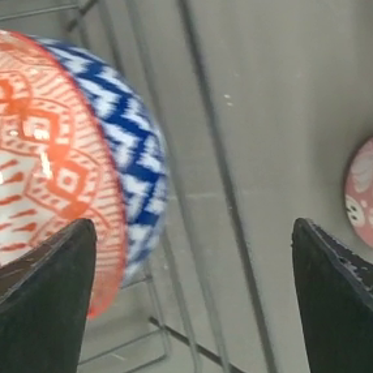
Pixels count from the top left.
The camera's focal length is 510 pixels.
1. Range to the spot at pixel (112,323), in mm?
300 mm
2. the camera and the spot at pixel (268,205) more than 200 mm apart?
yes
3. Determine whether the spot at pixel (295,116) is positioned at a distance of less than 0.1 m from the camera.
no
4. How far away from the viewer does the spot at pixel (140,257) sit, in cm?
18.7 cm
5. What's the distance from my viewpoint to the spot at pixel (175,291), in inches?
12.2 in
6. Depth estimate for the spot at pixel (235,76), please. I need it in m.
0.318 m
